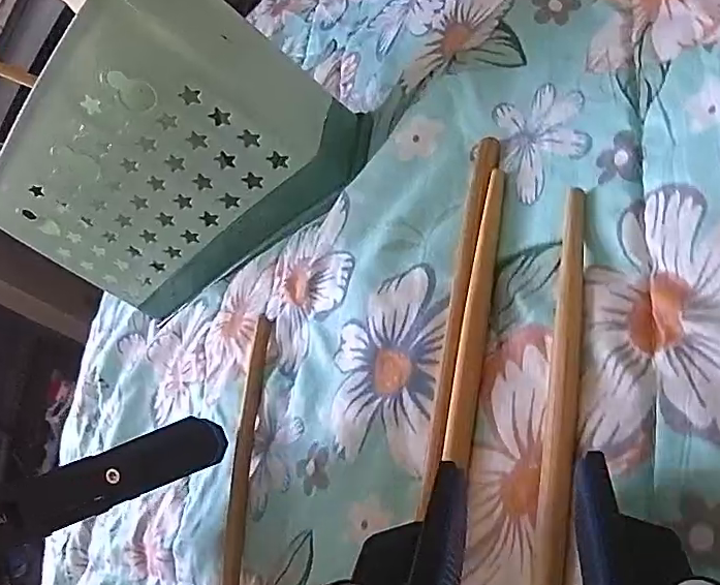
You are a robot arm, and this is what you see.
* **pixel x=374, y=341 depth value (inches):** 8.1
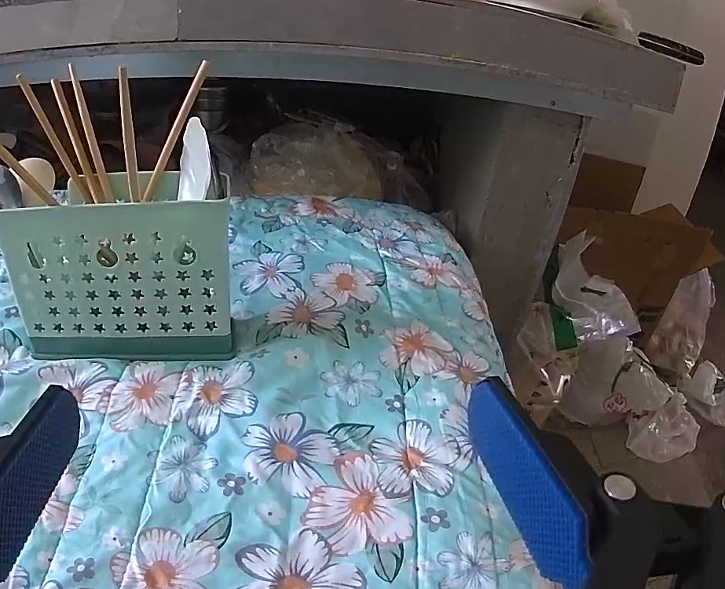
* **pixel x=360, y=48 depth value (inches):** 17.0
